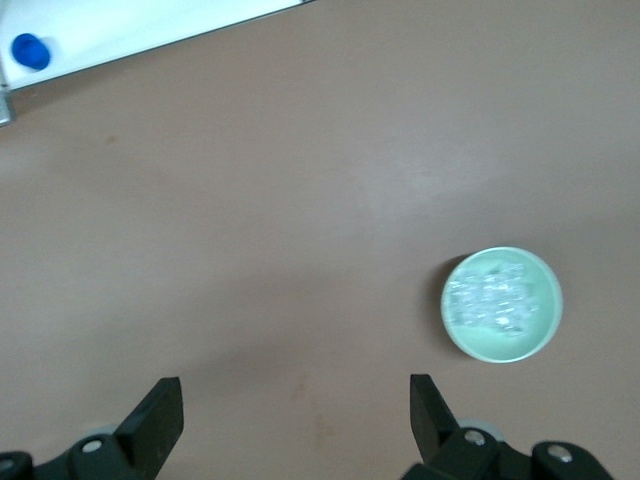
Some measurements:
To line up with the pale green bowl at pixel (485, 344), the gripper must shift right.
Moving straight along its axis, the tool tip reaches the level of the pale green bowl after 29.1 cm.
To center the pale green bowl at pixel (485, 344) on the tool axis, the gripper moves 21.1 cm right and 9.9 cm down.
